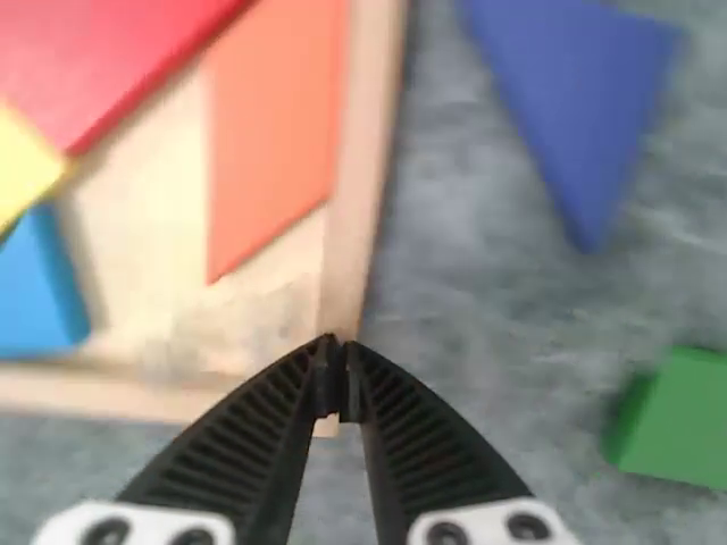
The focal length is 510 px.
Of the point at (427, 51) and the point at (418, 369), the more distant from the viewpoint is the point at (418, 369).
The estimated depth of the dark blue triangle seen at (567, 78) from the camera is 110 millimetres.
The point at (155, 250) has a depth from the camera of 129 millimetres.
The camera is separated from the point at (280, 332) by 136 millimetres.
